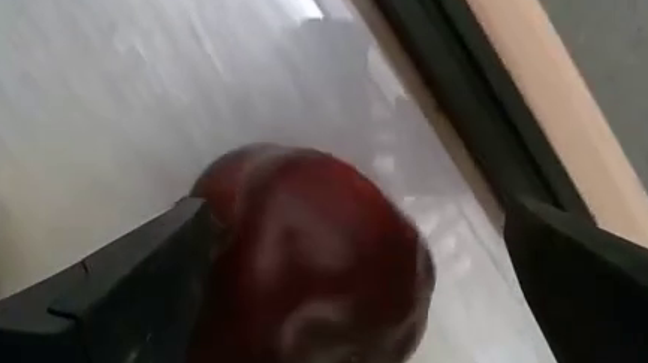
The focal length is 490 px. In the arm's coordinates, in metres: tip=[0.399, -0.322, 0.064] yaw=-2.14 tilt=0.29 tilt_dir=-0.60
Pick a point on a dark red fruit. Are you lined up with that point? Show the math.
Dark red fruit: at (307, 271)
Where the gripper would land: (357, 220)
Error right in the image ≈ -0.011 m
Error up in the image ≈ -0.008 m
Image right, in the arm's axes = (cos(yaw), sin(yaw)) = (cos(-2.14), sin(-2.14)) = (-0.539, -0.842)
Image up, in the arm's axes = (-sin(yaw), cos(yaw)) = (0.842, -0.539)
Move = error right × image right + error up × image up = -0.011 × (-0.539, -0.842) + (-0.008) × (0.842, -0.539) = (-0.001, 0.014) m
Goal = tip + move = (0.399, -0.322) + (-0.001, 0.014) = (0.398, -0.308) m
Distance to move = √((-0.001)² + 0.014²) = 0.014 m
Lined up (within 0.02 m)? 0.014 < 0.02, so yes
